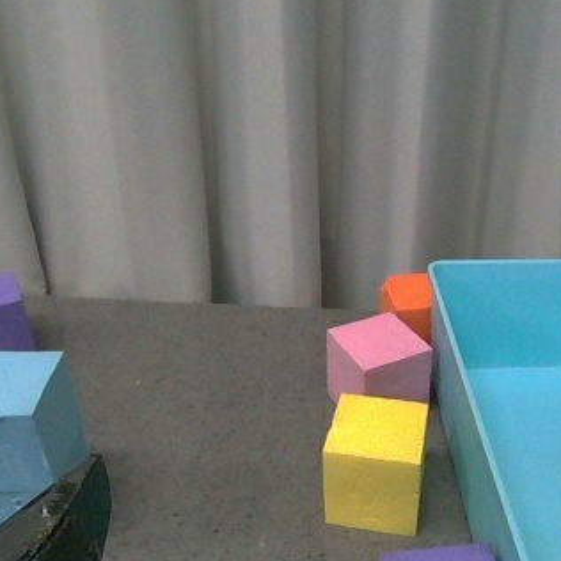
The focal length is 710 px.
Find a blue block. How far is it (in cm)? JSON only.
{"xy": [0, 418], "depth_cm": 37.8}
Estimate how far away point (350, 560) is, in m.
0.43
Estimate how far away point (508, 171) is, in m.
0.67
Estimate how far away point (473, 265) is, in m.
0.55
